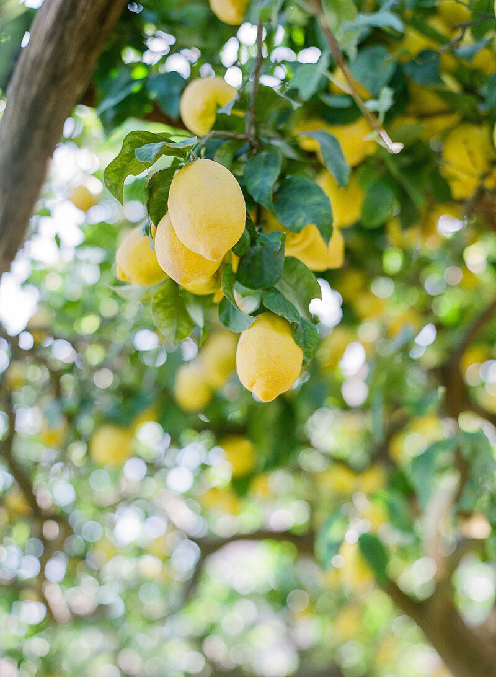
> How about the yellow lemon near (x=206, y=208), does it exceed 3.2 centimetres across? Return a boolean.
True
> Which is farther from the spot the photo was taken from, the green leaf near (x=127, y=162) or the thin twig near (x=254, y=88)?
The farther one is the thin twig.
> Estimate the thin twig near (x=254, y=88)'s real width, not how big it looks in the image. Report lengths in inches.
That'd be about 0.2 inches.
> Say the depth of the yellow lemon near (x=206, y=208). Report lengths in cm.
Its depth is about 73.5 centimetres.
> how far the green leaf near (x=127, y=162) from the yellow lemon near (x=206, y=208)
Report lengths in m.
I get 0.106 metres.
